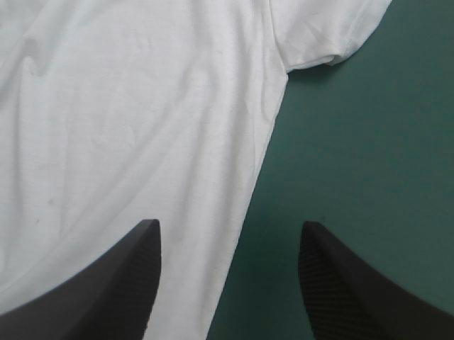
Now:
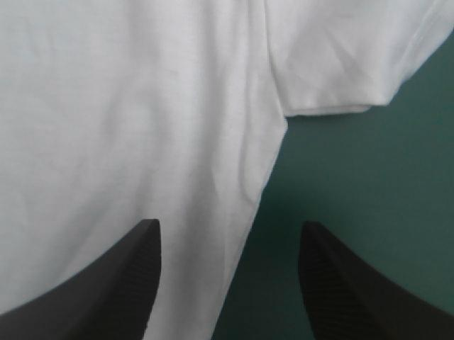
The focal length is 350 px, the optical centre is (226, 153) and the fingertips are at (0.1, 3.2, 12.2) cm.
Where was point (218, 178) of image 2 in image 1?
[249, 105]
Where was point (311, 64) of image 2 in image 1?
[299, 39]
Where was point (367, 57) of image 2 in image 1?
[327, 30]
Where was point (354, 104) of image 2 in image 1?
[323, 56]
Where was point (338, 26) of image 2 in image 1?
[311, 18]
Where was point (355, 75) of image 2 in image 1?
[322, 40]
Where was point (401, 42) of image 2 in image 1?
[346, 23]
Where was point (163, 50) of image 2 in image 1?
[214, 41]
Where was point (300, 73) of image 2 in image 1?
[293, 44]
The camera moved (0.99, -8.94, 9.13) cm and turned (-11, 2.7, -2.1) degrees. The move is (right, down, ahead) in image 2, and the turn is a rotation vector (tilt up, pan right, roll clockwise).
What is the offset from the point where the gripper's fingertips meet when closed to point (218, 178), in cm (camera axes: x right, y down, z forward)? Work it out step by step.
In image 1: (249, 105)
Lens distortion: small
Without the rotation = (249, 105) rotated by (11, -2.7, 2.1) degrees = (236, 35)
Disparity in y = 35 - 178 = -143 px
Pixels from centre = 35 - 153 = -118 px
Depth = (focal length * move down - pixels from centre * move ahead) / disparity = (350 * (-8.94) - (-118) * 9.13) / (-143) = (-3129 - (-1077.34)) / (-143) = -2051.66 / (-143) = 14.3 cm
Right of the camera = (x - centre x) * depth / focal length = (218 - 226) * 14.3 / 350 = -0.3 cm
Down from the camera = (y - centre y) * depth / focal length = (178 - 153) * 14.3 / 350 = 1.0 cm
From the fingertips = (right, down, depth) - fingertips = (-0.3, 1.0, 14.3) - (0.1, 3.2, 12.2) = (-0.4, -2.2, 2.1) cm
Between the fingers? no
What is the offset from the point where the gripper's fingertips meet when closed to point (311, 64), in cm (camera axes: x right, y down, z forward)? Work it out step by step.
In image 1: (299, 39)
Lens distortion: small
Without the rotation = (299, 39) rotated by (11, -2.7, 2.1) degrees = (293, -37)
Disparity in y = -37 - 64 = -101 px
Pixels from centre = -37 - 153 = -190 px
Depth = (focal length * move down - pixels from centre * move ahead) / disparity = (350 * (-8.94) - (-190) * 9.13) / (-101) = (-3129 - (-1734.7)) / (-101) = -1394.3 / (-101) = 13.8 cm
Right of the camera = (x - centre x) * depth / focal length = (311 - 226) * 13.8 / 350 = 3.4 cm
Down from the camera = (y - centre y) * depth / focal length = (64 - 153) * 13.8 / 350 = -3.5 cm
From the fingertips = (right, down, depth) - fingertips = (3.4, -3.5, 13.8) - (0.1, 3.2, 12.2) = (3.3, -6.7, 1.6) cm
Between the fingers? no
